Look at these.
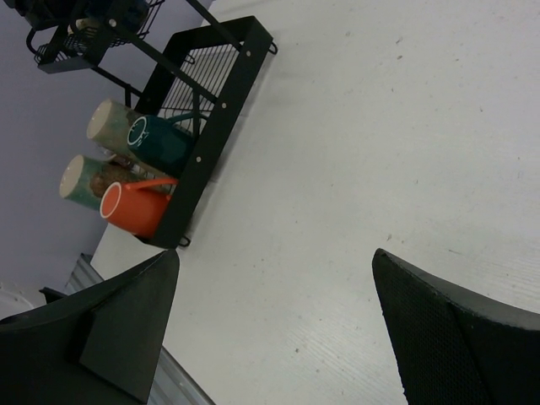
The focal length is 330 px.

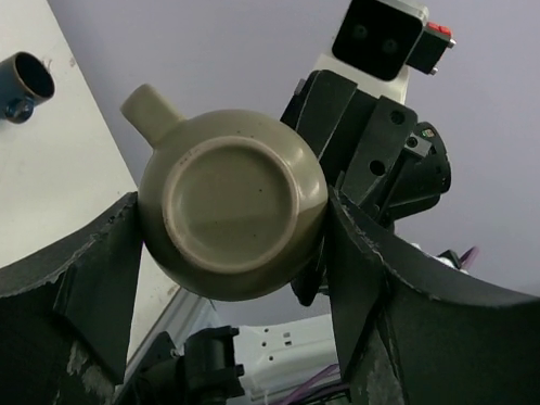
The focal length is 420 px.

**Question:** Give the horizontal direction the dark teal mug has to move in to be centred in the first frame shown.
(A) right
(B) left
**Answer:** (A) right

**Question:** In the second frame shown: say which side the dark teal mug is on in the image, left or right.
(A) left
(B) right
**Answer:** (A) left

